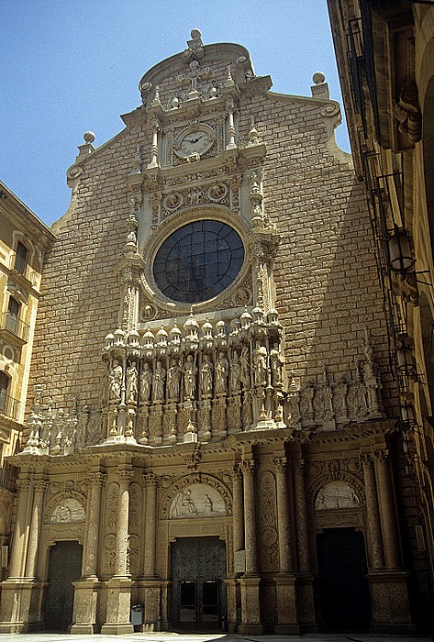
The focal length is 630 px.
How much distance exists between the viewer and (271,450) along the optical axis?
1582 centimetres

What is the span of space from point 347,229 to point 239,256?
3387mm

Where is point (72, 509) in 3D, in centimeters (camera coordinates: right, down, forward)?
(-410, 533, 1767)

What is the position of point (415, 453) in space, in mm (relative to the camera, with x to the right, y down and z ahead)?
(4067, 2720, 12836)

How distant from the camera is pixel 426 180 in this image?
5.43m

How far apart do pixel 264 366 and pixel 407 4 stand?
39.3 ft

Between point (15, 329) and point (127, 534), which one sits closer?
point (127, 534)

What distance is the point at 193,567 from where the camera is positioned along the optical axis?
1628cm

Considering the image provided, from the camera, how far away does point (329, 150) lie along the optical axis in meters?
19.3

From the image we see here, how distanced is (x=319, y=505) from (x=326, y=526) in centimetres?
52

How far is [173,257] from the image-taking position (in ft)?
65.9

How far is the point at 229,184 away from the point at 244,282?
3656 mm

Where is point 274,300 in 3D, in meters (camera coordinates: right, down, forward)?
(1.67, -0.60, 18.05)

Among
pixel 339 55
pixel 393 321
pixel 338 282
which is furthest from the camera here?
pixel 338 282

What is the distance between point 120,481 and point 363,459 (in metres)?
6.39

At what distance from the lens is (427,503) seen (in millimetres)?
11992

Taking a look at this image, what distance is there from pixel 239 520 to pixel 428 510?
5450 mm

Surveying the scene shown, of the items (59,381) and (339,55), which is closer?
(339,55)

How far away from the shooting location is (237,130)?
2097cm

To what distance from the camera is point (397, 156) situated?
706cm

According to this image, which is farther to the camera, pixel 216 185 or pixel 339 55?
pixel 216 185

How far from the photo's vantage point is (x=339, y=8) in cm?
1275

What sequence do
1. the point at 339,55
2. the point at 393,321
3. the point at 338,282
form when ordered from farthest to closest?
1. the point at 338,282
2. the point at 339,55
3. the point at 393,321
